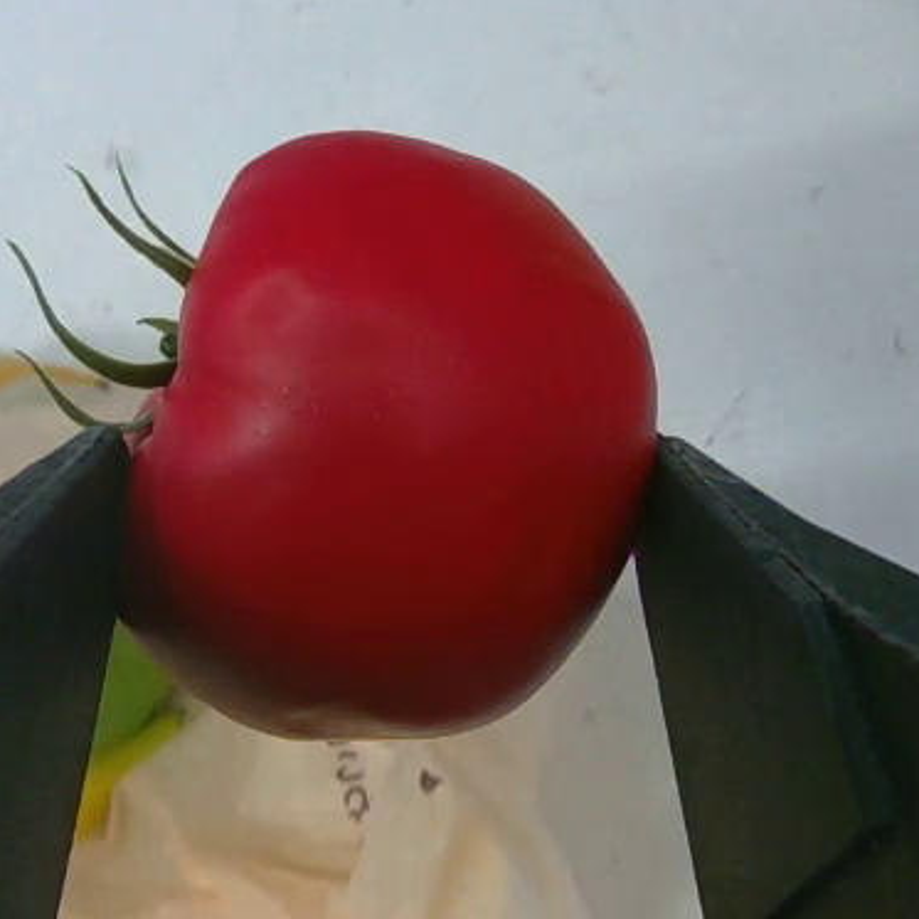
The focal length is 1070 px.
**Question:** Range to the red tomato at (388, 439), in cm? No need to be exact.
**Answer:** 12 cm.

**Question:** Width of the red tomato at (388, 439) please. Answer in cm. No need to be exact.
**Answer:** 6 cm.

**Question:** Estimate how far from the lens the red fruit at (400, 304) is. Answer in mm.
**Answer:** 120 mm.

